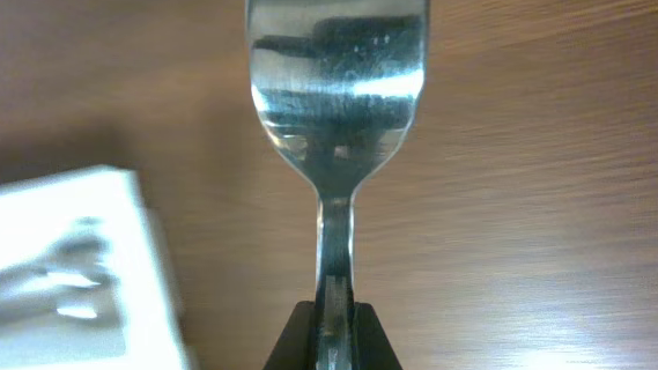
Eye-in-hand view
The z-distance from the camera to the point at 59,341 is 28.1 centimeters.
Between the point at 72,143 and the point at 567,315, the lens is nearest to the point at 567,315.
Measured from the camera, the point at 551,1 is 20.9 centimeters away.
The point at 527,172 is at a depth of 22.2 centimeters.
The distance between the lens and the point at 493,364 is 23.9 centimeters.
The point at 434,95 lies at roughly 22.5 centimeters from the camera.
